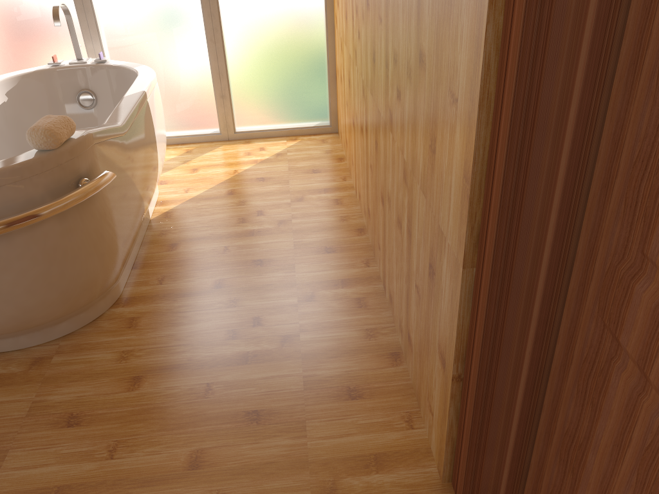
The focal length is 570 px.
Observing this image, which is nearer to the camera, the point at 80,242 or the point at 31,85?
the point at 80,242

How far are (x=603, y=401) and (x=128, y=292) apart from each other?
1.79 m

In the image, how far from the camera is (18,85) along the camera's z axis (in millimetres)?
2869

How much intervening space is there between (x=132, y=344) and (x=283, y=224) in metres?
0.94

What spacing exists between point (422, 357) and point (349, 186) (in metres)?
1.53

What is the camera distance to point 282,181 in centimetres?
306

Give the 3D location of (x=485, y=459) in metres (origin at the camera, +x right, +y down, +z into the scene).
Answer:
(0.36, 0.49, 1.30)

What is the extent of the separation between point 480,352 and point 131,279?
1.61m

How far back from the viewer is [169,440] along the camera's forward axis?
1607 millimetres

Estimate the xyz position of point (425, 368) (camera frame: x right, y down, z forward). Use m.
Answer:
(0.26, 0.33, 1.53)

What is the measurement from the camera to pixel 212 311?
211 cm

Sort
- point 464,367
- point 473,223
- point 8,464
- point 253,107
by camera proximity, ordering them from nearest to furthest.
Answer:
point 473,223, point 464,367, point 8,464, point 253,107

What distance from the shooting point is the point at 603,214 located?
869 millimetres

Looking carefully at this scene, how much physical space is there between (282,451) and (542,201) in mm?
998

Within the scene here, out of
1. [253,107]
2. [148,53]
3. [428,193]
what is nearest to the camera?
[428,193]

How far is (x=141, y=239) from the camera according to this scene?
255 cm

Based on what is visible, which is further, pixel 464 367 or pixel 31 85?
pixel 31 85

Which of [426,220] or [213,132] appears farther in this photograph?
[213,132]

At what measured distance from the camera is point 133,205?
221 centimetres

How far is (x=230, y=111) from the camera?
3.52 m

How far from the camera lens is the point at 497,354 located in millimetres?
1134

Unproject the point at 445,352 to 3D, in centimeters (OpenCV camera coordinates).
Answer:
(26, 24, 130)

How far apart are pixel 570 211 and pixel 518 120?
0.18m
